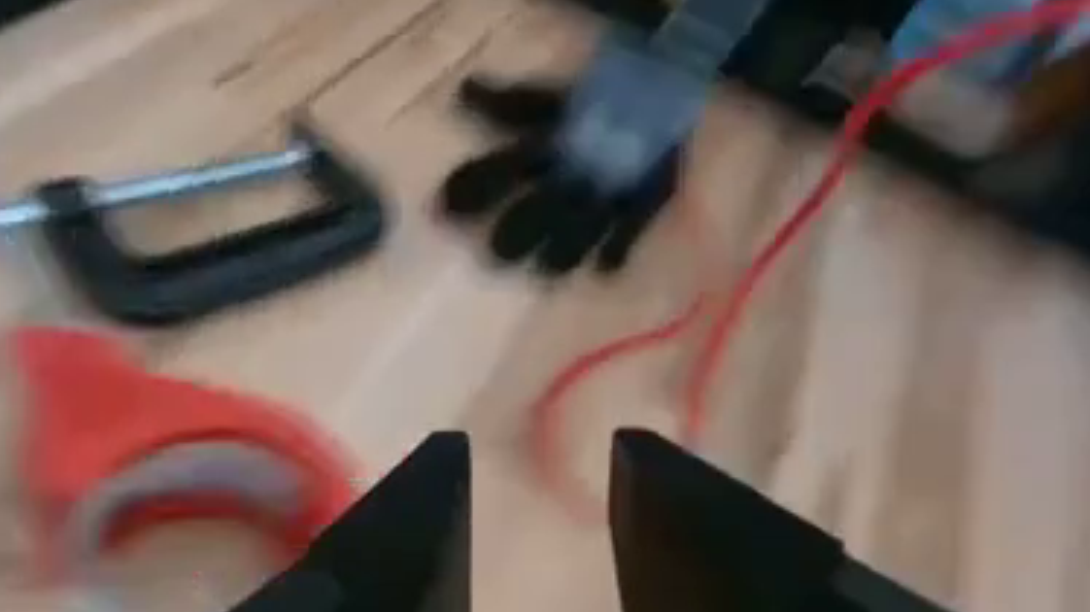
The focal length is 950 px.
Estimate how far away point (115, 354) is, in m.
0.303
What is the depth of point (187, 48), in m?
0.524
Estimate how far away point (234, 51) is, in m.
0.532
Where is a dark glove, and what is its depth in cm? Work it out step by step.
Location: (572, 220)
Endpoints: (477, 157), (656, 210)
Apparent size = sqrt((656 - 477)^2 + (210 - 157)^2) = 187 px
Actual size: about 10.1 cm
Depth = focal length * actual size / apparent size = 950 * 10.1 / 187 = 51.3 cm
